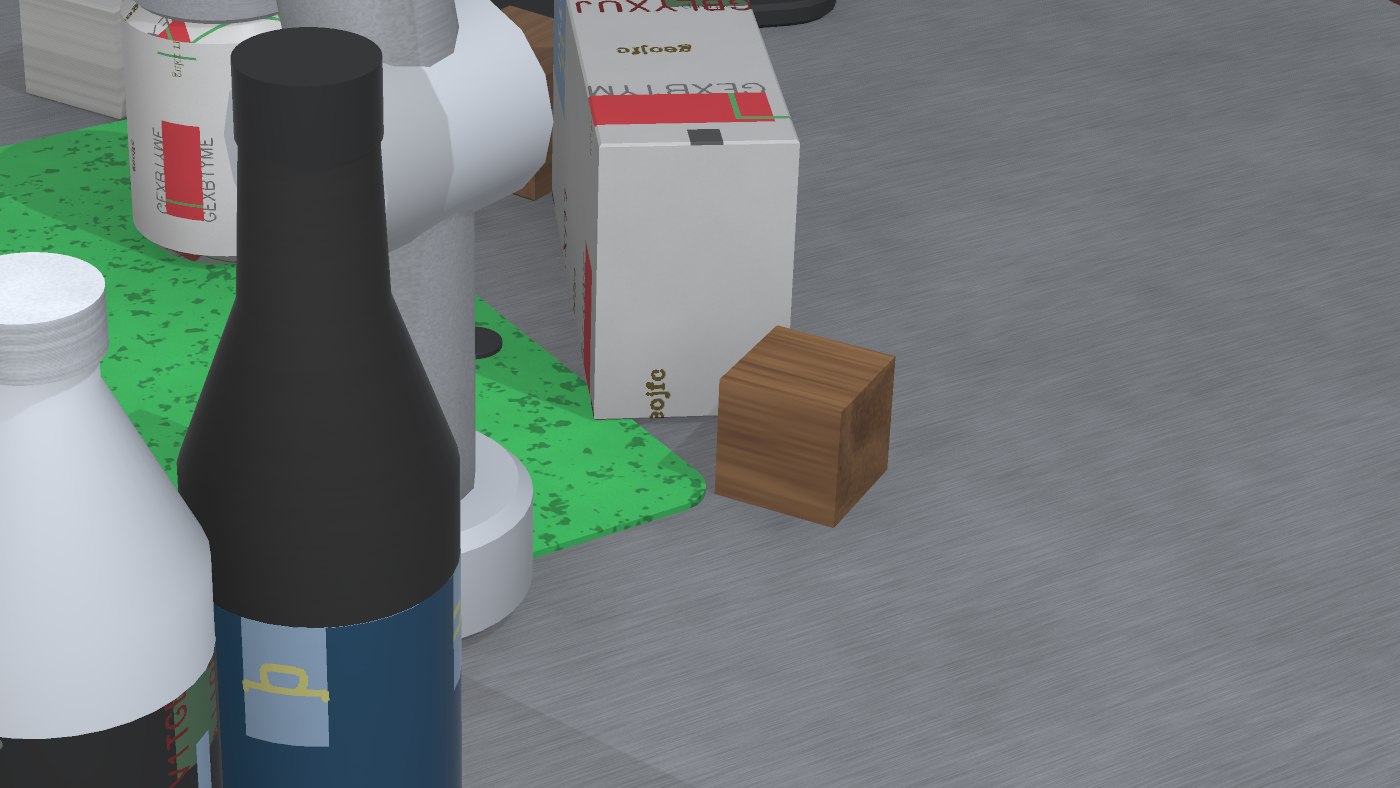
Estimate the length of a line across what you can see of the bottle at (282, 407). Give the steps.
Physical size ≈ 5.1 cm
Edges: (195, 409), (440, 406)
Size in pixels = √((440 - 195)² + (409 - 406)²) = 245 px
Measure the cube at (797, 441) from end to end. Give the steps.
Physical size ≈ 5.4 cm
Edges: (779, 512), (825, 338)
Size in pixels = √((825 - 779)² + (512 - 338)²) = 180 px
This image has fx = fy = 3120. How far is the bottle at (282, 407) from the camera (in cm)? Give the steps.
Depth = focal length · physical size / size in pixels = 3120 · 5.1 / 245 = 64.9 cm
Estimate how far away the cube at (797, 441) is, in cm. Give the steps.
Depth = focal length · physical size / size in pixels = 3120 · 5.4 / 180 = 93.6 cm
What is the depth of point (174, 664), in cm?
61.2
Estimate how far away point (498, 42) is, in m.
0.799
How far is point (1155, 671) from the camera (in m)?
0.851
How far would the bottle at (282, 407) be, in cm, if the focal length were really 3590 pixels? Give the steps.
Depth = focal length · physical size / size in pixels = 3590 · 5.1 / 245 = 74.7 cm
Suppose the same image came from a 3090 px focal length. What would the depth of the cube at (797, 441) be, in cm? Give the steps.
Depth = focal length · physical size / size in pixels = 3090 · 5.4 / 180 = 92.7 cm
